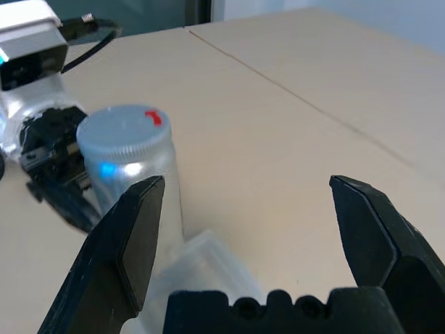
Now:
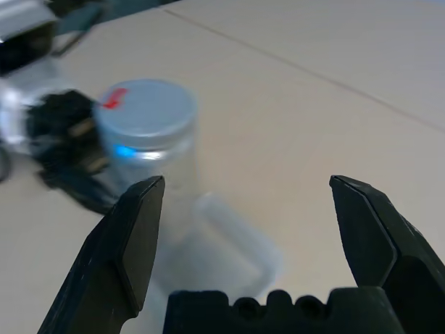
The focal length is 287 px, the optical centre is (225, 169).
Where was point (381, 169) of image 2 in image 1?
hidden
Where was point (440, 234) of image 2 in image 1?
hidden
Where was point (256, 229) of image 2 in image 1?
[244, 262]
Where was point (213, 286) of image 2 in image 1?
hidden
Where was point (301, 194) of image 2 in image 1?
[295, 231]
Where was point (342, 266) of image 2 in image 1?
hidden
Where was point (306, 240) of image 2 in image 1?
[295, 282]
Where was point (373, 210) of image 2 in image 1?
on the gripper
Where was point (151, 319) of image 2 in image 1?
out of view
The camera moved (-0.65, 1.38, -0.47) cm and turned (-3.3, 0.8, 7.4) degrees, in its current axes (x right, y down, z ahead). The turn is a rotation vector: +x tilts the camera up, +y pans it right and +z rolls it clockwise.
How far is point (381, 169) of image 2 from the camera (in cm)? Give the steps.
Match in image 1: hidden, so can't triangulate
Estimated depth ≈ 39.9 cm
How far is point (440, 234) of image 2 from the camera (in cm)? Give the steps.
Match in image 1: hidden, so can't triangulate
Estimated depth ≈ 32.6 cm
